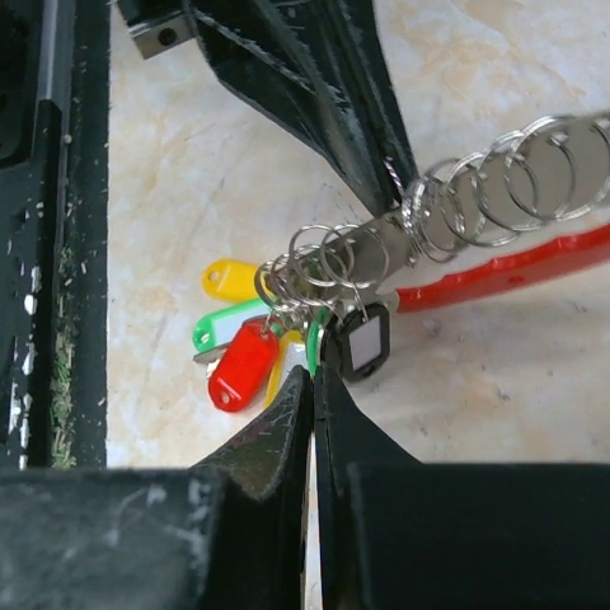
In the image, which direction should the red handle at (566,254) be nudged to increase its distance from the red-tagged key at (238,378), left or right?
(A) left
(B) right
B
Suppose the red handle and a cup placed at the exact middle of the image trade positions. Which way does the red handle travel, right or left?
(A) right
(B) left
B
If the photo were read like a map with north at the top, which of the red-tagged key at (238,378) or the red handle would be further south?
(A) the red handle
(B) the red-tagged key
B
